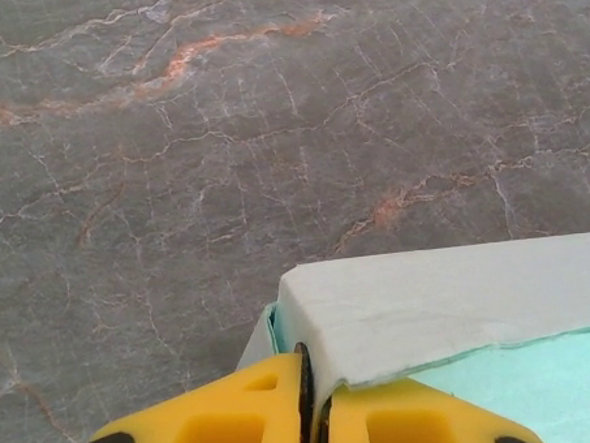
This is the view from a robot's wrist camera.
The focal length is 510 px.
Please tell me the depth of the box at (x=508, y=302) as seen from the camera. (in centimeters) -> around 10.0 cm
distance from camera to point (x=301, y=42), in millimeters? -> around 244 mm
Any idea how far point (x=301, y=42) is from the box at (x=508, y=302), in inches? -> around 7.1 in
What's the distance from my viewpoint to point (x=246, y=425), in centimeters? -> around 7.2 cm
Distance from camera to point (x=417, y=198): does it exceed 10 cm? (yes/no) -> yes
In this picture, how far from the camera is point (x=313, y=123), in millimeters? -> around 232 mm
